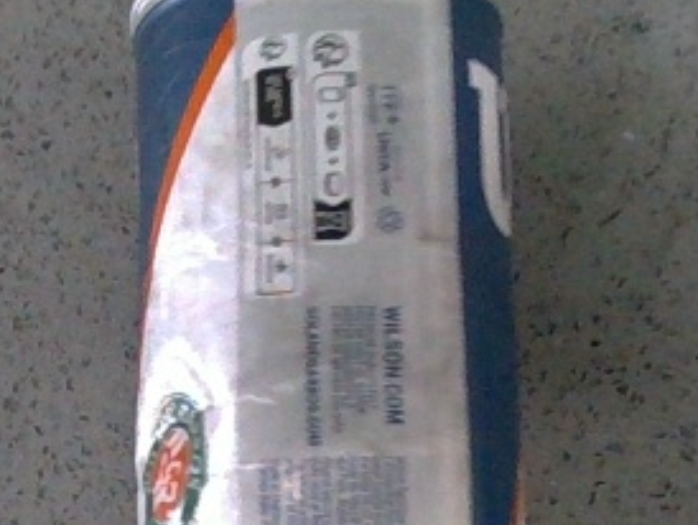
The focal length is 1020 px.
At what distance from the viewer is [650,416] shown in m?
0.226

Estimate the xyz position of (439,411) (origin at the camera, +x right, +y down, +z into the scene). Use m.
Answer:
(0.014, 0.024, 0.161)

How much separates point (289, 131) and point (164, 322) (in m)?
0.038

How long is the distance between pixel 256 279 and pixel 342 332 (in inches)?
0.65

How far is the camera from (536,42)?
251 millimetres

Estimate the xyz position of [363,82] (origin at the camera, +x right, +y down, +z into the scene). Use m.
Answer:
(0.002, -0.029, 0.172)

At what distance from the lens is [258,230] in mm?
167

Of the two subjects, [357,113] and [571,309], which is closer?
[357,113]

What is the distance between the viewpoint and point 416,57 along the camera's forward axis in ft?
0.573

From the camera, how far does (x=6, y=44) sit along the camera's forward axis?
0.897 ft

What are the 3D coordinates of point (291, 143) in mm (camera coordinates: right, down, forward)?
(-10, -19, 170)

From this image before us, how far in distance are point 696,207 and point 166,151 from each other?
0.407 ft

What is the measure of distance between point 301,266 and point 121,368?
9.7 cm

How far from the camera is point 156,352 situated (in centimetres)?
17.2

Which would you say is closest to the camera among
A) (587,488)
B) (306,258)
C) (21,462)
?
(306,258)

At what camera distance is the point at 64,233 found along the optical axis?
0.845 feet

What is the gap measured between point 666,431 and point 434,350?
3.41 inches

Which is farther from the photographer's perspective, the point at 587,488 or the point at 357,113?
the point at 587,488

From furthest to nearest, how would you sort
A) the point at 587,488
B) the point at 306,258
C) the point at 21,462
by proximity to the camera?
1. the point at 21,462
2. the point at 587,488
3. the point at 306,258

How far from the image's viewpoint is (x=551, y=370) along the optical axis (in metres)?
0.231

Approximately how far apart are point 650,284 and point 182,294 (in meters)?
0.115

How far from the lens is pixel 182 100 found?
0.583ft

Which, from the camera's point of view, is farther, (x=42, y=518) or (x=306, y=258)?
(x=42, y=518)
